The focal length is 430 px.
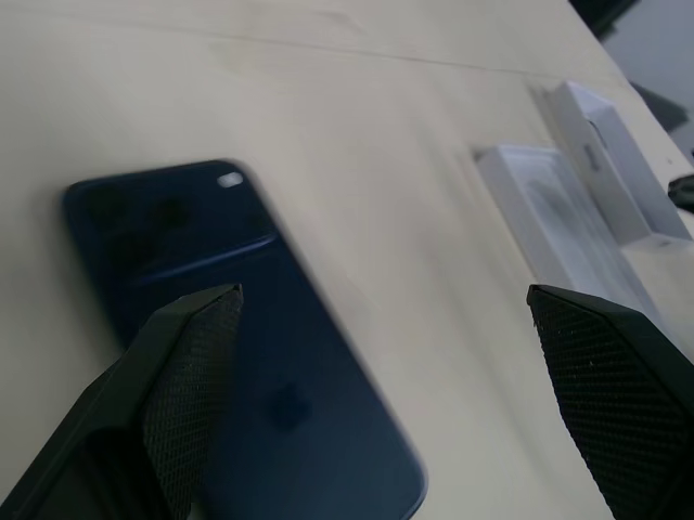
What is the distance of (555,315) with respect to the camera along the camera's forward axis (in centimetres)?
8.8

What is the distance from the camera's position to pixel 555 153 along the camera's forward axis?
0.382m

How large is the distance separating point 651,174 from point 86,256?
0.480 metres

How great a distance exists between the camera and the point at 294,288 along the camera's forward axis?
17.0cm

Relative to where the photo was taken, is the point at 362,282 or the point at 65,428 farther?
the point at 362,282

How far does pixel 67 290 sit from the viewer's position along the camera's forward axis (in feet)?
0.441

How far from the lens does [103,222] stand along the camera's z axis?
0.459ft

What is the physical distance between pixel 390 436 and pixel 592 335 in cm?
10.7

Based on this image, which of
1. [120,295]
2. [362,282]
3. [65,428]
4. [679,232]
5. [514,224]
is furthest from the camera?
[679,232]

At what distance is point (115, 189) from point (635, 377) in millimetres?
157

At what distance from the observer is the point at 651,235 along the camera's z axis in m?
0.362

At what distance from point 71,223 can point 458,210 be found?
0.211 meters

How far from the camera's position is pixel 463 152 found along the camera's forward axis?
1.018 ft

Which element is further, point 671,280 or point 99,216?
point 671,280

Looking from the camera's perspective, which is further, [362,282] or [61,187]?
[362,282]

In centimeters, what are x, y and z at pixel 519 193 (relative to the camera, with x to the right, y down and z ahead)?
(12.1, -4.7, 29.8)

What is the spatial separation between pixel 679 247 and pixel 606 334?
438mm

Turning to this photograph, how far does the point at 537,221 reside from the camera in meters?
0.294

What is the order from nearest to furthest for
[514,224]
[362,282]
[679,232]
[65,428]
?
1. [65,428]
2. [362,282]
3. [514,224]
4. [679,232]

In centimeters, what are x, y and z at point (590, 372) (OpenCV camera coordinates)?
(4.4, 2.0, 7.6)

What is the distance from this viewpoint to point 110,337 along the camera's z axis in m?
0.133

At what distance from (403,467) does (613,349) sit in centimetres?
11.4

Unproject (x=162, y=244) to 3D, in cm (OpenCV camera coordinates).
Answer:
(-6.5, -0.6, 14.8)
